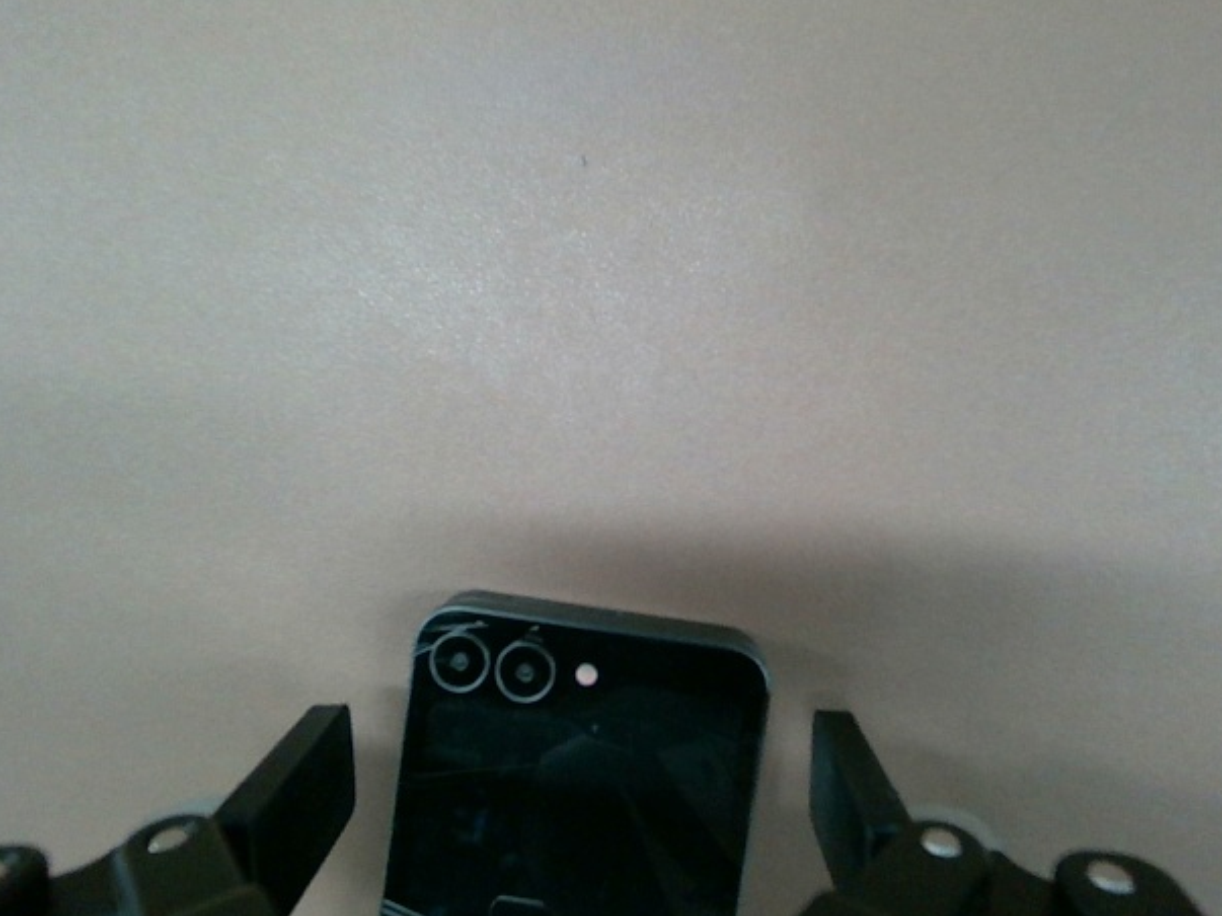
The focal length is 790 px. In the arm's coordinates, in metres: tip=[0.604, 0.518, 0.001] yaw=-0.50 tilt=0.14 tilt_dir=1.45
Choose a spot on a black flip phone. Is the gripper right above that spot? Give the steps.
Black flip phone: at (584, 740)
Spot straight below the gripper: (589, 730)
Gap right in the picture ≈ 0.000 m
Gap up in the picture ≈ 0.001 m
Picture right, in the arm's axes = (cos(yaw), sin(yaw)) = (cos(-0.50), sin(-0.50)) = (0.878, -0.479)
Picture up, in the arm's axes = (-sin(yaw), cos(yaw)) = (0.479, 0.878)
Move = gap right × picture right + gap up × picture up = 0.000 × (0.878, -0.479) + 0.001 × (0.479, 0.878) = (0.000, 0.001) m
Target = tip + move = (0.604, 0.518) + (0.000, 0.001) = (0.604, 0.519) m
Distance to move = √(0.000² + 0.001²) = 0.001 m
Lined up (within 0.02 m)? 0.001 < 0.02, so yes
